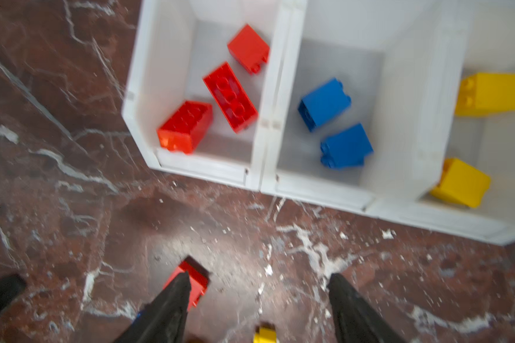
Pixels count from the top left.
**Question:** What is the two-direction offset between the gripper axis and the blue lego brick at pixel <327, 101>?
**Answer:** To face the blue lego brick at pixel <327, 101> head-on, the hand should translate 7.1 centimetres right and 5.5 centimetres up.

**Question:** If I want the jaws centered on the red lego at pixel <221, 82> vertically in the wrist view, how far up or down do I go?
**Answer:** The TCP, moving up or down in the tool frame to center on the red lego at pixel <221, 82>, needs to go 7.0 centimetres up.

**Question:** how much the gripper must go left-right, up-down and front-back for touching the small yellow plastic brick at pixel <489, 92>?
**Answer:** Using the gripper's own axes, the move from the fingertips to the small yellow plastic brick at pixel <489, 92> is 22.3 centimetres right, 6.3 centimetres up and 13.4 centimetres forward.

**Question:** How far forward is the red lego at pixel <221, 82>, measured from the fingertips along where the gripper points?
**Answer:** The fingertips would draw level with the red lego at pixel <221, 82> after a forward move of 16.9 centimetres.

**Question:** How far must the arm move sideways so the gripper is aligned with the red lego at pixel <221, 82>?
**Answer:** The horizontal offset in the image from the tool tip to the red lego at pixel <221, 82> is 3.5 centimetres left.

**Question:** Suppose you drive the end effector forward by 10 centimetres. Would you still come up short of the blue lego brick at pixel <327, 101>?
**Answer:** yes

